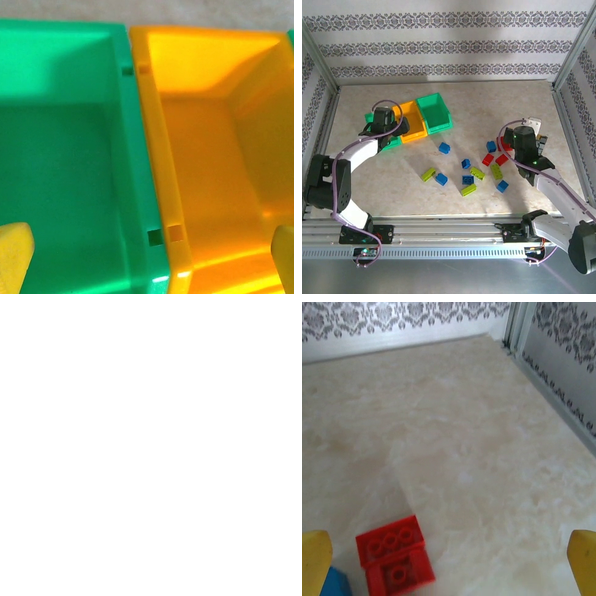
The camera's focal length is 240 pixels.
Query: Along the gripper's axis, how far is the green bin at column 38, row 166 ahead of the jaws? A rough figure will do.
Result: Approx. 9 centimeters
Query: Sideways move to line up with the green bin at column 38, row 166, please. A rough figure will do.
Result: 9 centimeters left
